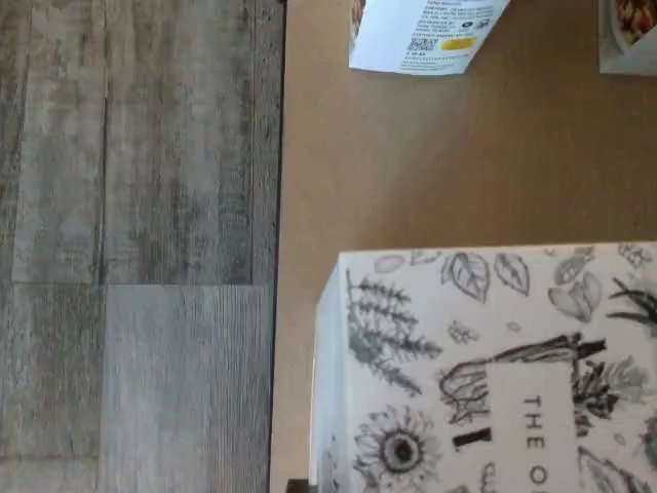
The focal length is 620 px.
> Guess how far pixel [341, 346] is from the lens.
~11.4 cm.
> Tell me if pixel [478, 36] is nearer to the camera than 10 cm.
Nope.
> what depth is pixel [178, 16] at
~38.2 cm.
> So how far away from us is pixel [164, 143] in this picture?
~37.1 cm.
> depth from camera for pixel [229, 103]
~37.7 cm.
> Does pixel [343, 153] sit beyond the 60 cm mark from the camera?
Nope.
